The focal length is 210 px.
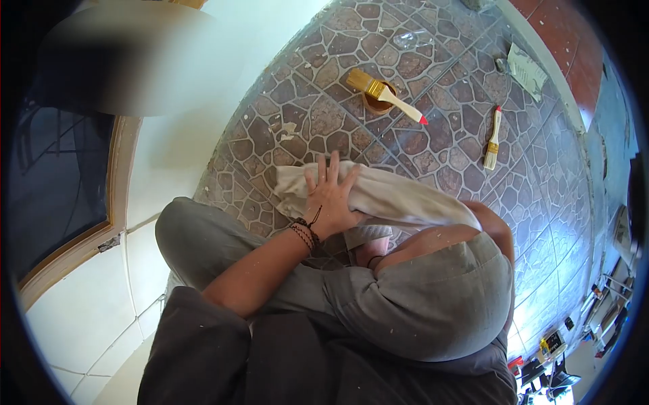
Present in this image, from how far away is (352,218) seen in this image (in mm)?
373

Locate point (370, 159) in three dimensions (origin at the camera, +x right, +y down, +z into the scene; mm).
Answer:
(99, -101, 448)

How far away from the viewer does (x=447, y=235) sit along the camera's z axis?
15.2cm

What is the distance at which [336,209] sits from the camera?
35.7 cm

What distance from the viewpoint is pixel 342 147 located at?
1.494 ft

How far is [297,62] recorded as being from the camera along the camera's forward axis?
1.314 ft

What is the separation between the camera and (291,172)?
46.3cm

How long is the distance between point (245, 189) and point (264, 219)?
0.10 m

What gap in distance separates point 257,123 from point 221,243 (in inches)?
12.66

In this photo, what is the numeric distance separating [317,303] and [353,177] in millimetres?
231

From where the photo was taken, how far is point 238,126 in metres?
0.48

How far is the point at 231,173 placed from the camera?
1.729ft

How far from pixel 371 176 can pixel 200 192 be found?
51.8 centimetres

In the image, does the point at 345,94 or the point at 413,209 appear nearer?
the point at 413,209

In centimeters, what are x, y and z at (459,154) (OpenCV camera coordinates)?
(30.7, -11.6, 39.6)

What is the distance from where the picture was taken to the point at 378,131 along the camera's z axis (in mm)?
424

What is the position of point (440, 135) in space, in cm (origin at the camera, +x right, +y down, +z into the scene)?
(25.3, -15.4, 39.5)

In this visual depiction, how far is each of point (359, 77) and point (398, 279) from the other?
314mm

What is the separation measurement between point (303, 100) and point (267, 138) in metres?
0.13
